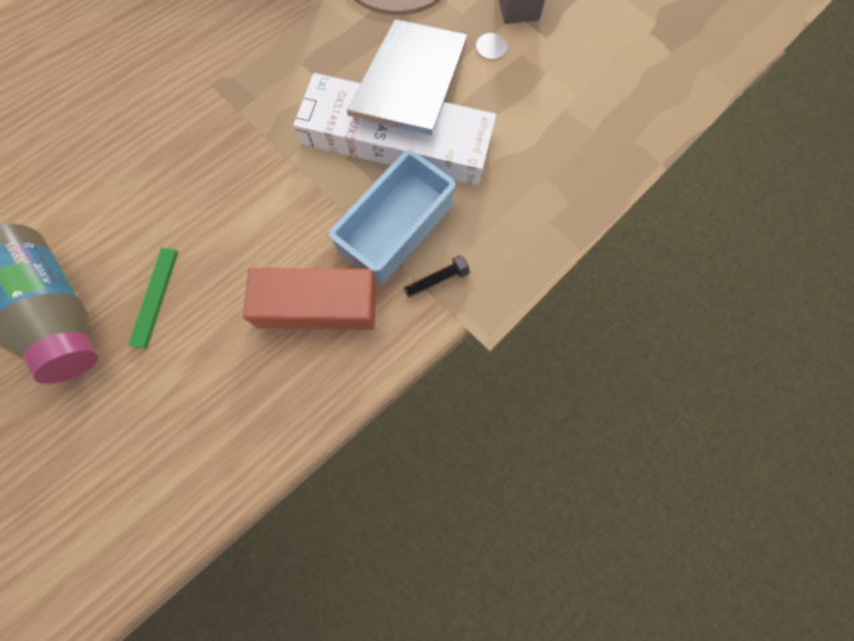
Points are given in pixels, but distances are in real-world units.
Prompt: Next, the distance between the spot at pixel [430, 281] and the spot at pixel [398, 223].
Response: 4.7 centimetres

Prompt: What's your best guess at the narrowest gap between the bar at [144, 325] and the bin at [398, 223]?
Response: 10.2 centimetres

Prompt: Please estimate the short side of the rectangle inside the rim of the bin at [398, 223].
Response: 3.3 centimetres

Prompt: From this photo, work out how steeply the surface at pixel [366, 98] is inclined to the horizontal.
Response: 15 deg

